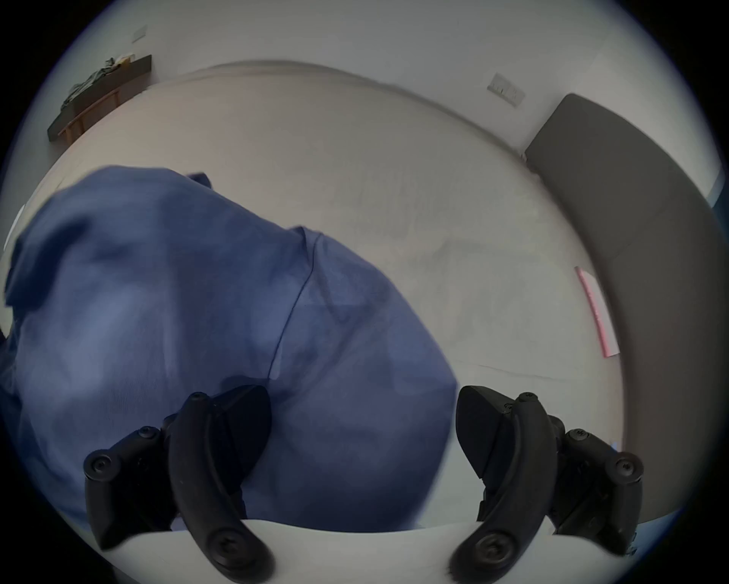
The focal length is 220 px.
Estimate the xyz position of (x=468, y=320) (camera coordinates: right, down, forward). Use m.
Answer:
(0.083, 0.023, 0.159)

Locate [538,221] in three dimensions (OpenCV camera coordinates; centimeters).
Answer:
(36.3, -14.7, 33.8)

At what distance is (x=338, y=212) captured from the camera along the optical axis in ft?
0.562

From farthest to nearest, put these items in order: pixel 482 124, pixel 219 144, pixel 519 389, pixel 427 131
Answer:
pixel 482 124 > pixel 427 131 > pixel 219 144 > pixel 519 389

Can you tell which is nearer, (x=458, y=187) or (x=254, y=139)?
(x=254, y=139)

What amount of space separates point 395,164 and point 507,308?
8.30 inches

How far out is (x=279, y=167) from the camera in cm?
17.9

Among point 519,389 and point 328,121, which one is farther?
point 328,121

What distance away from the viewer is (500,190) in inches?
13.00

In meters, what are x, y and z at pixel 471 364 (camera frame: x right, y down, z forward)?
(0.079, 0.054, 0.142)

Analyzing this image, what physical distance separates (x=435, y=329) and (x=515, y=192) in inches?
16.78

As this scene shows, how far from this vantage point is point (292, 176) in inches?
6.99

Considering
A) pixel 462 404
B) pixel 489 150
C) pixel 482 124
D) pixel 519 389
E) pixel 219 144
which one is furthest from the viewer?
pixel 482 124

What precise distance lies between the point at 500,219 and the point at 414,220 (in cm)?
16.9

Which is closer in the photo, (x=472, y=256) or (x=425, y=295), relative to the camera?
(x=425, y=295)

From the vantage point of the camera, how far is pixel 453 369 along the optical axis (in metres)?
0.136

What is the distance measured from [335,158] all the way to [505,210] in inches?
10.81

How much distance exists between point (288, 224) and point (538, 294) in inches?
11.35

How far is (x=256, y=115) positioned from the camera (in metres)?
0.229

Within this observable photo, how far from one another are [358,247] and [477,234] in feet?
0.498

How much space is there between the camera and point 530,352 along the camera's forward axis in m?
0.167

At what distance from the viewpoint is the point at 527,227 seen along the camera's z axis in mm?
294

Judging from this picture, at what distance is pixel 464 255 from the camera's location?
194 millimetres
